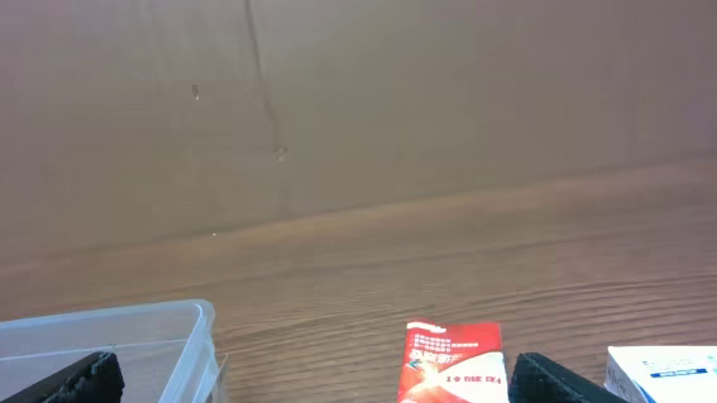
TCP advance needed to reach the white box located at [665, 377] (m) ... 0.10
the red box located at [453, 382] left-right relation to gripper ... right
wrist-cam end effector alignment to the white box located at [665, 377] (m) ... right: 0.20 / down: 0.10
